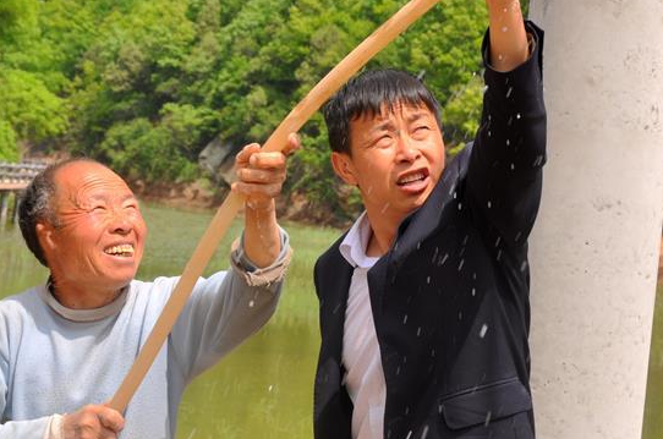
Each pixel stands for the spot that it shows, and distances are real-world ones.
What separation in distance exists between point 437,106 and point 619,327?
858 mm

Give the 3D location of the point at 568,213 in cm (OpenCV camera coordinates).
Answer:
(59, -2, 310)

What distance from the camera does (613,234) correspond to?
3.08 m

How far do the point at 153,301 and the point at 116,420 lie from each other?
35 cm

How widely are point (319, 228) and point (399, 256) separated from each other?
44.9 m

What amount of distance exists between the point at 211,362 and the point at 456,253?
0.59 meters

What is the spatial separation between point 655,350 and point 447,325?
14744 mm

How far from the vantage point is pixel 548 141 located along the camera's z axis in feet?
10.3

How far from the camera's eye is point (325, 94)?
91.2 inches

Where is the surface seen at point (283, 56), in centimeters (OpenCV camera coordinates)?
(-216, -726, 5512)

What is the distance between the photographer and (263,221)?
2.43m

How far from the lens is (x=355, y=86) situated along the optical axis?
259 cm

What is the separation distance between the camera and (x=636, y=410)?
315 centimetres

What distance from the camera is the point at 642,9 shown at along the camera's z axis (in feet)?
9.94

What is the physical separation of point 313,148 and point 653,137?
43.6 meters

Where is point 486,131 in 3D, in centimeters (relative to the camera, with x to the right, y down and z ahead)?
(29, -16, 230)

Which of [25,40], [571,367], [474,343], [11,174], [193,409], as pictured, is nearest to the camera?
[474,343]

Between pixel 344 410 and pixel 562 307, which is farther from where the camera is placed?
pixel 562 307

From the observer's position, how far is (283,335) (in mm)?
14781

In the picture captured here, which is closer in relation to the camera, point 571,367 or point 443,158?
point 443,158

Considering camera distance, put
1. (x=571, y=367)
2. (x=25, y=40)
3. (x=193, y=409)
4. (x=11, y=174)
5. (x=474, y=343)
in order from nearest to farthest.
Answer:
(x=474, y=343)
(x=571, y=367)
(x=193, y=409)
(x=11, y=174)
(x=25, y=40)

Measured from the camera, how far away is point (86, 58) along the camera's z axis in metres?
70.8
